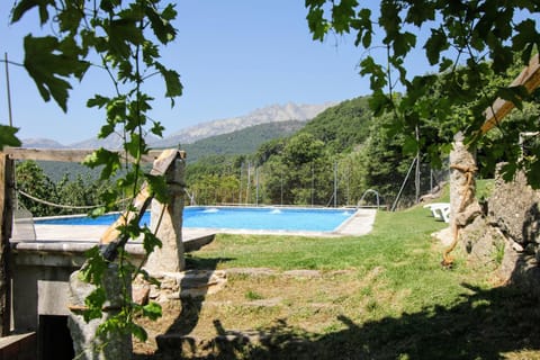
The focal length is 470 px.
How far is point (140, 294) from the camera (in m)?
5.441
